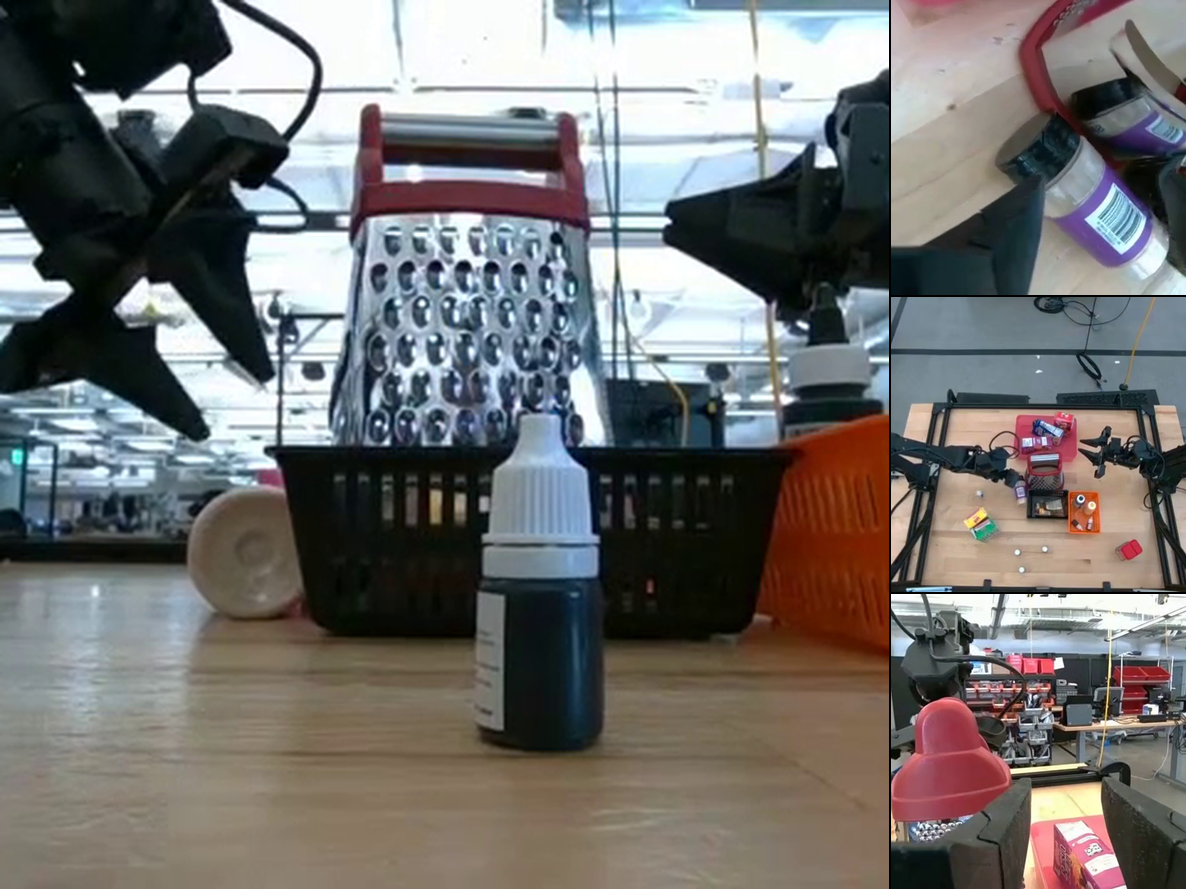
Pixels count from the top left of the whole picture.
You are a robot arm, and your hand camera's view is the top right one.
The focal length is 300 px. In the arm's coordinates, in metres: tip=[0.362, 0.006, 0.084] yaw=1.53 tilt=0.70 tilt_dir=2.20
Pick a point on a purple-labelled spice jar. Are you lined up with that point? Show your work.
Purple-labelled spice jar: pixel (1091, 197)
Spot straight below the gripper: (1013, 172)
Offset right in the picture ≈ 0.024 m
Offset up in the picture ≈ -0.012 m
Picture right, in the arm's axes = (cos(yaw), sin(yaw)) = (cos(1.53), sin(1.53)) = (0.041, 0.999)
Picture up, in the arm's axes = (-sin(yaw), cos(yaw)) = (-0.999, 0.041)
Move = offset right * picture right + offset up * picture up = 0.024 * (0.041, 0.999) + (-0.012) * (-0.999, 0.041) = (0.013, 0.023) m
New position = tip + move = (0.362, 0.006) + (0.013, 0.023) = (0.375, 0.029) m
Distance to move = sqrt(0.013^2 + 0.023^2) = 0.026 m
Lined up (within 0.02 m)? 0.026 >= 0.02, so no
